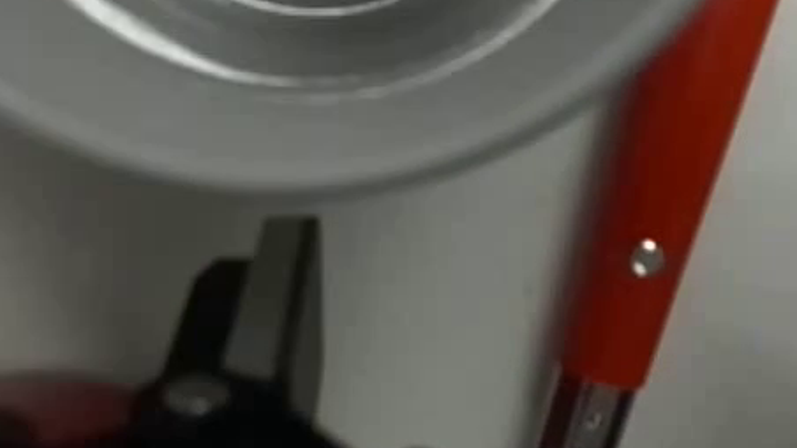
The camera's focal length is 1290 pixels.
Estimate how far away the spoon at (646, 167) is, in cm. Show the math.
Actual span: about 1.6 cm
Edges: (607, 154), (712, 191)
Span in pixels = sqrt((712 - 607)^2 + (191 - 154)^2) = 111 px
Depth = focal length * actual span / span in pixels = 1290 * 1.6 / 111 = 18.6 cm
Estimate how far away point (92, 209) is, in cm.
19.6
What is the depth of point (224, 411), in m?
0.113
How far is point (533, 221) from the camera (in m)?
0.198
